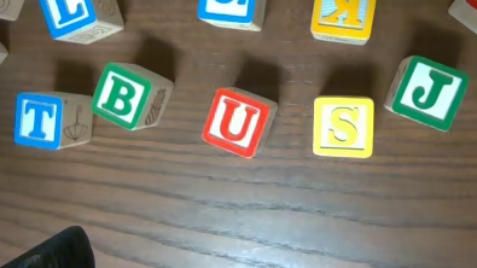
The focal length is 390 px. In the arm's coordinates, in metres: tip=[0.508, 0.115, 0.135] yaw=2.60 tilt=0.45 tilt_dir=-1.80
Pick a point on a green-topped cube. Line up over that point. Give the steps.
Green-topped cube: pixel (425, 95)
Where the gripper would land: (313, 167)
Offset right in the picture ≈ 0.056 m
Offset up in the picture ≈ 0.042 m
Picture right, in the arm's axes = (cos(yaw), sin(yaw)) = (cos(2.60), sin(2.60)) = (-0.857, 0.516)
Picture up, in the arm's axes = (-sin(yaw), cos(yaw)) = (-0.516, -0.857)
Move = offset right × picture right + offset up × picture up = 0.056 × (-0.857, 0.516) + 0.042 × (-0.516, -0.857) = (-0.070, -0.007) m
Goal = tip + move = (0.508, 0.115) + (-0.070, -0.007) = (0.438, 0.108) m
Length of the move = √((-0.070)² + (-0.007)²) = 0.070 m
Lined up to begin with (within 0.02 m)? 0.070 ≥ 0.02, so no
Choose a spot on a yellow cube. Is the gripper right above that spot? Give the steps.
Yellow cube: pixel (343, 133)
Where the gripper would land: (313, 167)
Offset right in the picture ≈ 0.017 m
Offset up in the picture ≈ 0.023 m
Picture right, in the arm's axes = (cos(yaw), sin(yaw)) = (cos(2.60), sin(2.60)) = (-0.857, 0.516)
Picture up, in the arm's axes = (-sin(yaw), cos(yaw)) = (-0.516, -0.857)
Move = offset right × picture right + offset up × picture up = 0.017 × (-0.857, 0.516) + 0.023 × (-0.516, -0.857) = (-0.026, -0.011) m
Goal = tip + move = (0.508, 0.115) + (-0.026, -0.011) = (0.482, 0.104) m
Length of the move = √((-0.026)² + (-0.011)²) = 0.028 m
Lined up (within 0.02 m)? 0.028 ≥ 0.02, so no
